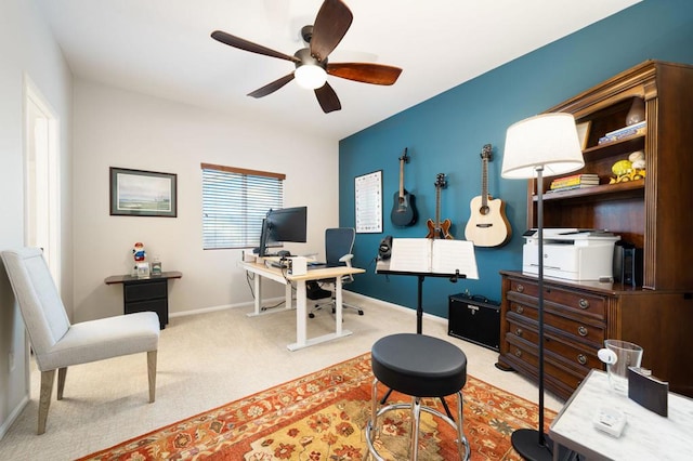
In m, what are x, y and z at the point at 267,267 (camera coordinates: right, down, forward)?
(-0.81, 0.38, 2.82)

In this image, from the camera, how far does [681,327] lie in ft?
5.01

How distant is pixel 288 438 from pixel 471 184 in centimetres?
274

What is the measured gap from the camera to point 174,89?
310 cm

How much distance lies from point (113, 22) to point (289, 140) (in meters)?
2.43

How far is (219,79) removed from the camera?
289cm

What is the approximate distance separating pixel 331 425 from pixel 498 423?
93 cm

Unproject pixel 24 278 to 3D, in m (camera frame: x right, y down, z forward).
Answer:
(-1.65, 0.25, 1.41)

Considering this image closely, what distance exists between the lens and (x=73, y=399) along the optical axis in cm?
172

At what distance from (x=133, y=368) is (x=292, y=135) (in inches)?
139

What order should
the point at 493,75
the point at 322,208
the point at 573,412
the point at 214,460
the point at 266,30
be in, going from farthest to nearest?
the point at 322,208 > the point at 493,75 > the point at 266,30 > the point at 214,460 > the point at 573,412

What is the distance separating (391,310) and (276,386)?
218cm

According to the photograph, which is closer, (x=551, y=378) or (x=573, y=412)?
(x=573, y=412)

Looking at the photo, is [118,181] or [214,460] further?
[118,181]

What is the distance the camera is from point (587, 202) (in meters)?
2.10

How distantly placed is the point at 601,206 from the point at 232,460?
2.79 metres

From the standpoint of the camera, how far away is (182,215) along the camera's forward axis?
3504 mm

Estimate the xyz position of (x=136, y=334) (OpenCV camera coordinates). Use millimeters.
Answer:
(-1244, 620, 1627)

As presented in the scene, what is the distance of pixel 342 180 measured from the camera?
4.84 metres

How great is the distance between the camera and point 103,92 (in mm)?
3029

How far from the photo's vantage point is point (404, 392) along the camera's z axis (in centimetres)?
110

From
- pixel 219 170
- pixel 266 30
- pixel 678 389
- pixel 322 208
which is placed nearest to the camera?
pixel 678 389

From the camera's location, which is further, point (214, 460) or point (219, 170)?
point (219, 170)
